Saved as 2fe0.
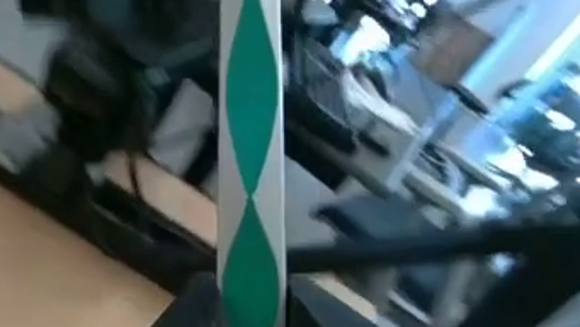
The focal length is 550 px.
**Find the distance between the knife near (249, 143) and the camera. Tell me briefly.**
Around 0.10m.

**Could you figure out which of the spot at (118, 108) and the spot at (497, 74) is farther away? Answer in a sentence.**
It's the spot at (497, 74).

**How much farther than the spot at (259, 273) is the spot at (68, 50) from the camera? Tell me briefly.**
Approximately 0.31m.

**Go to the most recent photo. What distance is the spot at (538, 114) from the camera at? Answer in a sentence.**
The depth is 3.88m.

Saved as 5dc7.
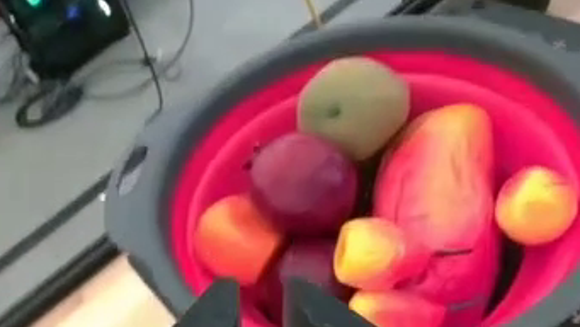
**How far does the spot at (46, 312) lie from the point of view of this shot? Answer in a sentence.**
That's 0.49m.

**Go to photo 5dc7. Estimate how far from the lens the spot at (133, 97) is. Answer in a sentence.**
It's about 2.17m away.

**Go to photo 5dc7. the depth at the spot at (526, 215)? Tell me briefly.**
Around 0.23m.

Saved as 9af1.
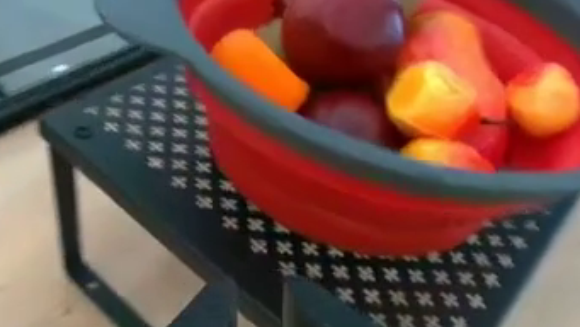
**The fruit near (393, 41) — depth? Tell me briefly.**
Looks like 0.22m.

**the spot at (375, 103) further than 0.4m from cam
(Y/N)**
N

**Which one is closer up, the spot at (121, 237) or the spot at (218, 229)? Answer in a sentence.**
The spot at (218, 229) is closer.

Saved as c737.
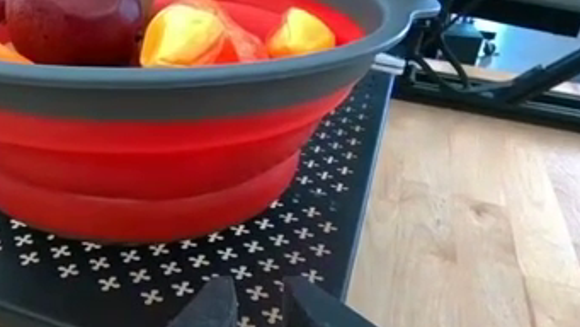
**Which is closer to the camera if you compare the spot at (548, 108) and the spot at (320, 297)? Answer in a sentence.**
The spot at (320, 297) is closest.

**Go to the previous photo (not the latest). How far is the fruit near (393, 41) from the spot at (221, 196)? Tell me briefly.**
Around 0.09m, point to point.

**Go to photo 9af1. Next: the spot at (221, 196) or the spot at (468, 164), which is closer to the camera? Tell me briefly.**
Should be the spot at (468, 164).

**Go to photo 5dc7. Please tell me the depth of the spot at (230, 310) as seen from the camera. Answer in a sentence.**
It's 0.09m away.

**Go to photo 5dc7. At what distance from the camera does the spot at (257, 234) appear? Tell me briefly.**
0.24m, roughly.

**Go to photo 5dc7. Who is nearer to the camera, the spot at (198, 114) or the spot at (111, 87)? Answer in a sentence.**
That would be the spot at (198, 114).

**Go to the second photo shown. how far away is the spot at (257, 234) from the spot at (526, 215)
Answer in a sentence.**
That's roughly 0.11m.

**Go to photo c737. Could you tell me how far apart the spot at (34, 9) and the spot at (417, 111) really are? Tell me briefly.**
Around 0.56m.

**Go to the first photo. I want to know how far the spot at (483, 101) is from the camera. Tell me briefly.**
4.02m from the camera.

